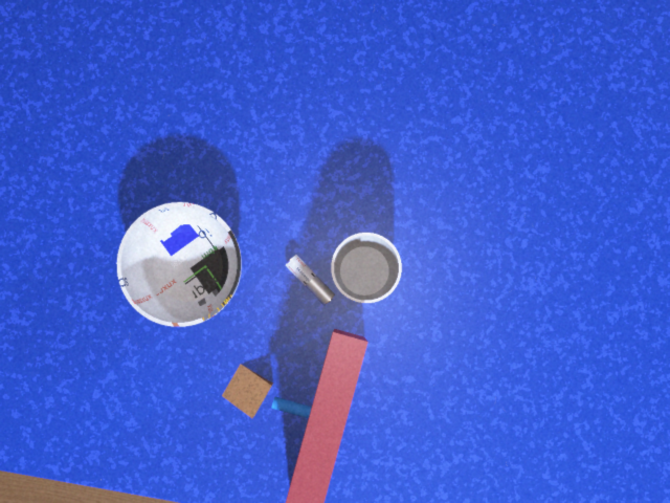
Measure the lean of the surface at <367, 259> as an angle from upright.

roughly 90 deg

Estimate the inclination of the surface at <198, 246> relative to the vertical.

roughly 90 deg

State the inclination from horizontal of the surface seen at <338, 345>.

roughly 0 deg

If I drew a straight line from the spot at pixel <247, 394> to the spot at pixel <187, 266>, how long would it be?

roughly 162 mm

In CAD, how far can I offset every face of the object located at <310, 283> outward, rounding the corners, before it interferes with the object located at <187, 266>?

roughly 54 mm

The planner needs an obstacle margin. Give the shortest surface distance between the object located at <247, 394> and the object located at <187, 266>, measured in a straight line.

roughly 73 mm

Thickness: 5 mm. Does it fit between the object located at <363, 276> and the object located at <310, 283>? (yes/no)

yes

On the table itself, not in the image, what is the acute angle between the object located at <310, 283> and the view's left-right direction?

roughly 46 deg

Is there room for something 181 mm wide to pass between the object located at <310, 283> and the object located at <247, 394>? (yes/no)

no

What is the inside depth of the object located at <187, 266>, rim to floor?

roughly 56 mm

